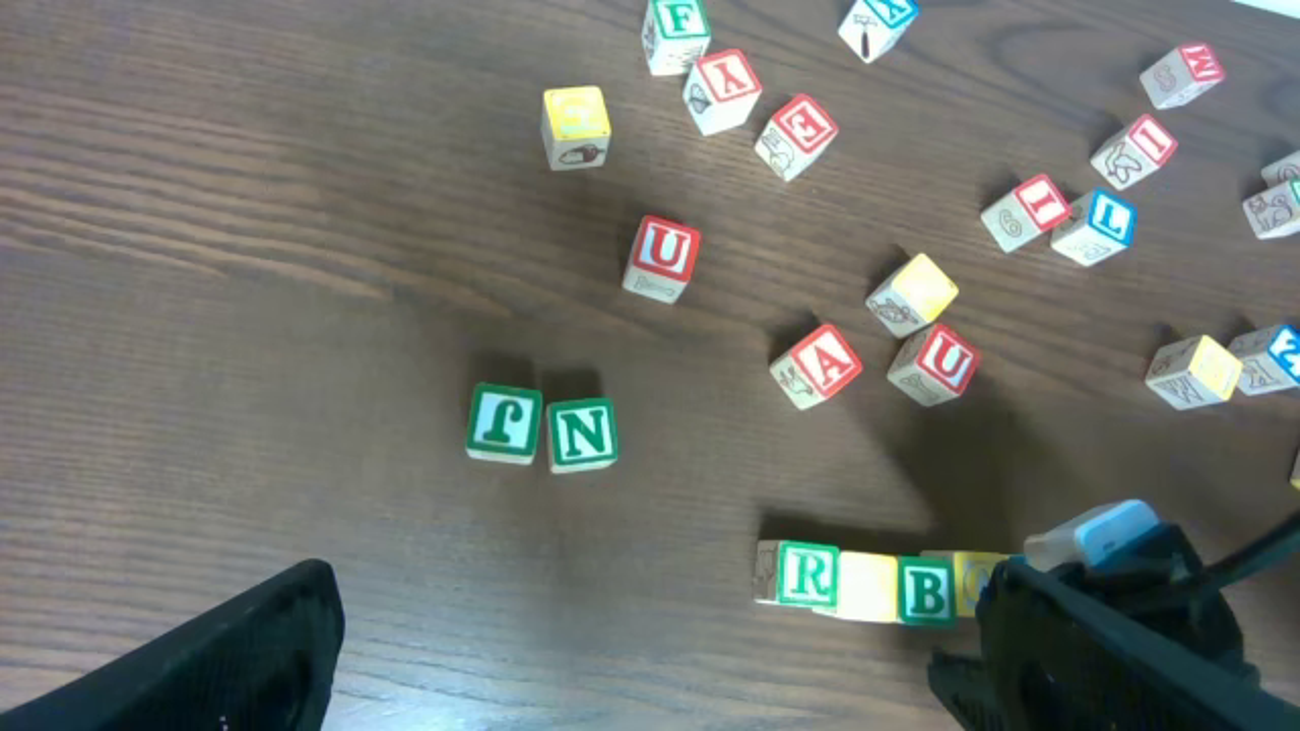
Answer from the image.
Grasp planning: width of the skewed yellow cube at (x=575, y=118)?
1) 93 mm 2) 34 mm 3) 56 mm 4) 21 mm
2) 34 mm
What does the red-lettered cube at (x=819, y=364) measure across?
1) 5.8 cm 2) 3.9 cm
2) 3.9 cm
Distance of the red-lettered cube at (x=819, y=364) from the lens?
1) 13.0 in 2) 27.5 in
1) 13.0 in
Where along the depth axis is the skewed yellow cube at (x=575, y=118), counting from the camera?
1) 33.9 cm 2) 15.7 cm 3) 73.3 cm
1) 33.9 cm
